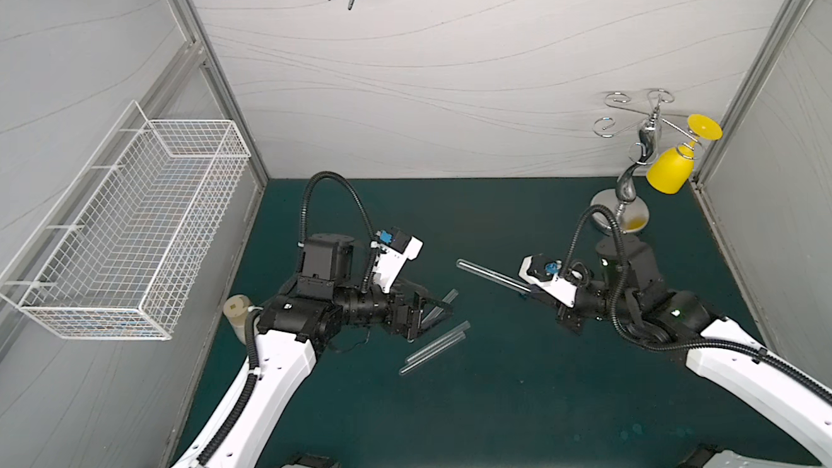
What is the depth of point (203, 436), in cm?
43.1
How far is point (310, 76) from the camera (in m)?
1.019
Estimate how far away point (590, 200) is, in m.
1.168
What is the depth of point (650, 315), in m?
0.576
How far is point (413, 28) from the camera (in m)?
0.938
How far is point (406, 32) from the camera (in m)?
0.948
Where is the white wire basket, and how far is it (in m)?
(139, 223), 0.727 m
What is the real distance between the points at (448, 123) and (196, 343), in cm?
72.9
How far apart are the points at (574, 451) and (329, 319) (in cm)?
52.8
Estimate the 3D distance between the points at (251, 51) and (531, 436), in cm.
95.2
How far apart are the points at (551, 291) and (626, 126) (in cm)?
45.1
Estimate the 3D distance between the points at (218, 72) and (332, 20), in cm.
28.7
